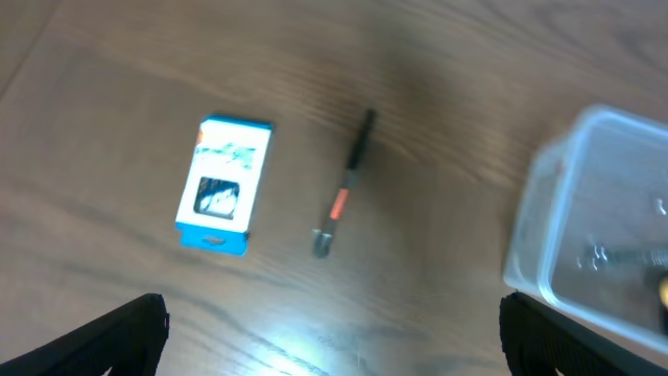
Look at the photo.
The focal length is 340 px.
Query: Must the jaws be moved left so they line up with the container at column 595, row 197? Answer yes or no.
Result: No
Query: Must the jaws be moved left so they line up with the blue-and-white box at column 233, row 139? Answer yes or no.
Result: Yes
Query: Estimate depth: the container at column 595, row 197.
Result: 394mm
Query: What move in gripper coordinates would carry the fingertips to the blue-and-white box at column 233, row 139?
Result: 117mm left, 48mm down, 300mm forward
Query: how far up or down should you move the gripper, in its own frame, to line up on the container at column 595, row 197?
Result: 111mm down
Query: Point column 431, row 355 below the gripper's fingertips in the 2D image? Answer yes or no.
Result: Yes
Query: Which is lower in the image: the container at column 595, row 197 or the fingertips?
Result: The fingertips
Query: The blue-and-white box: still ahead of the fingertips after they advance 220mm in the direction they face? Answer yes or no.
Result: Yes
